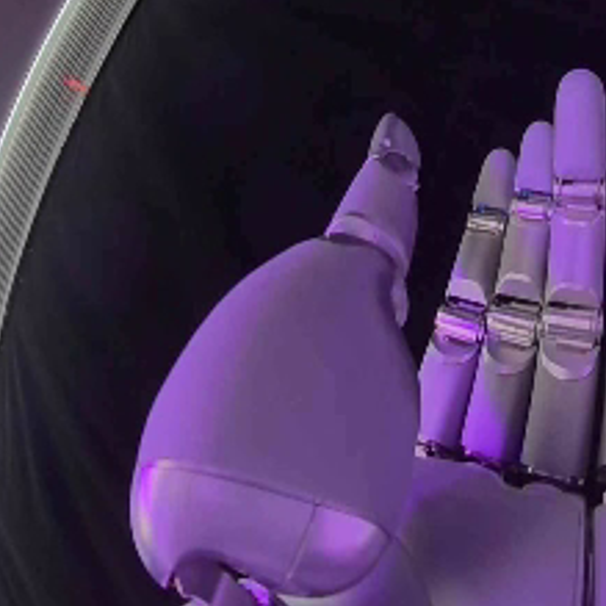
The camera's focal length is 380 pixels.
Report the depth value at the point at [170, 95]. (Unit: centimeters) 86 cm, roughly.
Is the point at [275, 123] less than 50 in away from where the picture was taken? Yes
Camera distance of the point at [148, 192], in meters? Close to 0.83 m.
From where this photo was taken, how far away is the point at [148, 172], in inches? Estimated at 33 in.
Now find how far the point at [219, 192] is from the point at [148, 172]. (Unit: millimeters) The distance is about 245 mm.
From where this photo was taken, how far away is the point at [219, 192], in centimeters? Roughly 72 cm.
